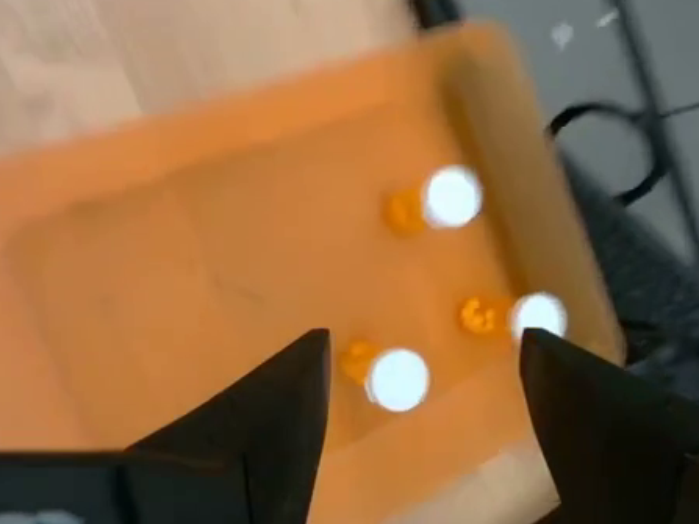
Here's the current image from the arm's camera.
Input: What's the camera depth reading for the spot at pixel x=405, y=335 (centimetres)? Digits only.
Output: 28.0
Input: Checking: how far is the spot at pixel x=102, y=413 from my camera right now (centimetres)? Digits only.
Output: 23.9
Input: Which is at less depth: the spot at pixel x=587, y=470 or the spot at pixel x=418, y=274?
Output: spot at pixel x=587, y=470
Input: Quick one: depth of the spot at pixel x=383, y=285 (centimetres)? Digits only.
Output: 27.8
Input: what depth is the spot at pixel x=16, y=28 at
Answer in centimetres. Digits only.
Output: 23.4
Input: If I'm looking through this camera, how far away is the spot at pixel x=679, y=204 (centimetres)? Digits only.
Output: 141.1
Input: So how far is the spot at pixel x=405, y=335 from the spot at pixel x=102, y=413 (centimetres)? Digits only.
Output: 15.4
